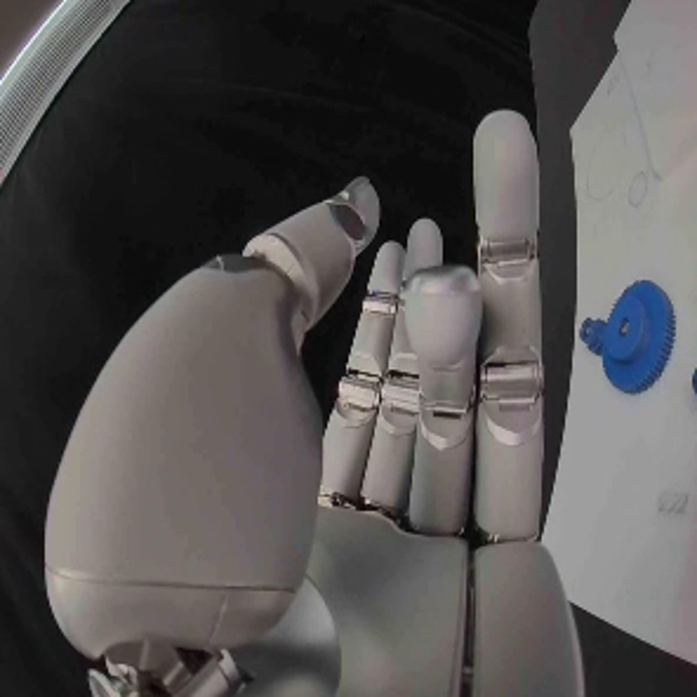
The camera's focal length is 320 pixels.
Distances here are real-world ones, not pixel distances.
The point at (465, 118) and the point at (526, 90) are 24 cm apart.
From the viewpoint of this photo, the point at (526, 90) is 71 cm away.
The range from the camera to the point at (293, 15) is 76 cm.
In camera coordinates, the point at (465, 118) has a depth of 68 cm.
